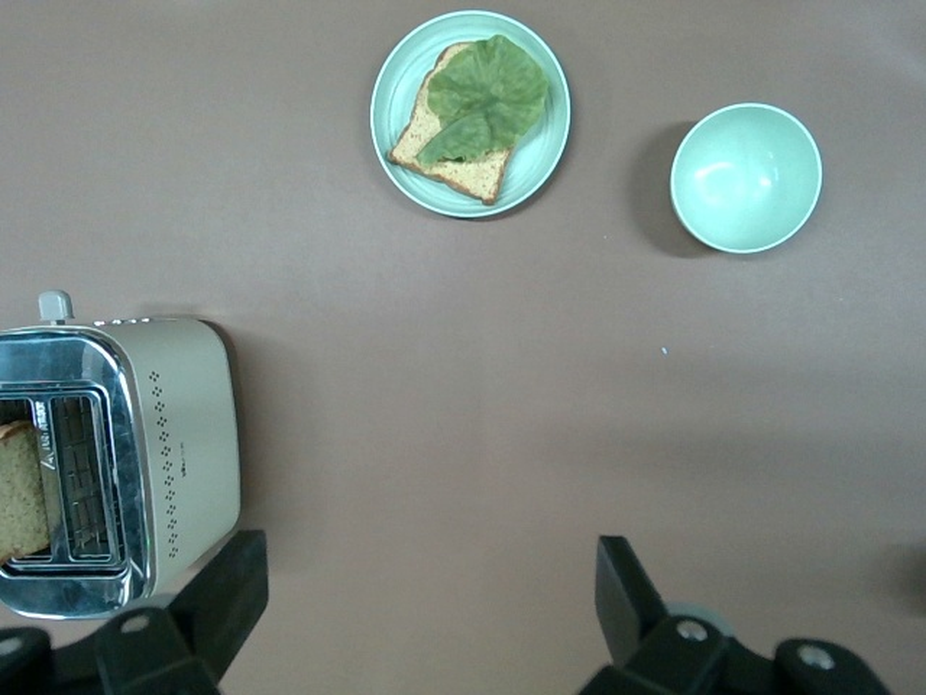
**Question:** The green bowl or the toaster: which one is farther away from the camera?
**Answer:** green bowl

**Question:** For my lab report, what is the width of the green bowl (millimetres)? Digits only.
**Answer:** 134

